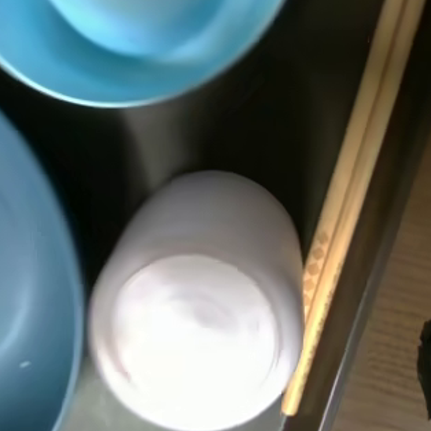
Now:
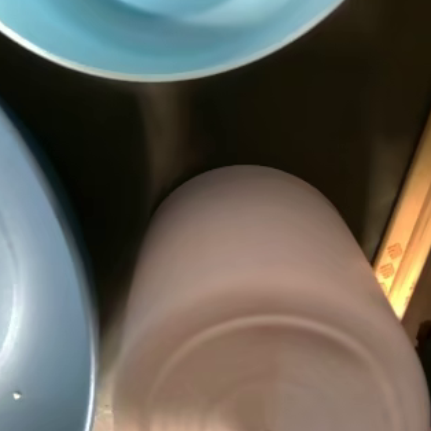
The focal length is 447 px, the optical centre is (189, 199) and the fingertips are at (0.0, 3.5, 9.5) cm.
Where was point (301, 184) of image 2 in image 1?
[249, 182]
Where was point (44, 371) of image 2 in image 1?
[41, 350]
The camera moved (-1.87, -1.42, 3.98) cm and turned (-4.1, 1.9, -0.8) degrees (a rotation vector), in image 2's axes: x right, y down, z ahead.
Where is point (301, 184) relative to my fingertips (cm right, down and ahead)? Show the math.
In image 1: (249, 182)
Lens distortion: small
Without the rotation = (249, 182) rotated by (4.1, -1.9, 0.8) degrees = (235, 151)
Parallax in x = 235 − 301 = -66 px
Pixels from centre = 235 − 189 = 46 px
Depth = (focal length × move right − pixels from centre × move ahead) / parallax = (447 × (-1.87) − 46 × 3.98) / (-66) = (-835.89 − 183.08) / (-66) = -1018.97 / (-66) = 15.4 cm
Right of the camera = (x − centre x) × depth / focal length = (301 − 189) × 15.4 / 447 = 3.9 cm
Down from the camera = (y − centre y) × depth / focal length = (184 − 199) × 15.4 / 447 = -0.5 cm
From the fingertips = (right, down, depth) − fingertips = (3.9, -0.5, 15.4) − (0.0, 3.5, 9.5) = (3.9, -4.0, 5.9) cm
Between the fingers? no
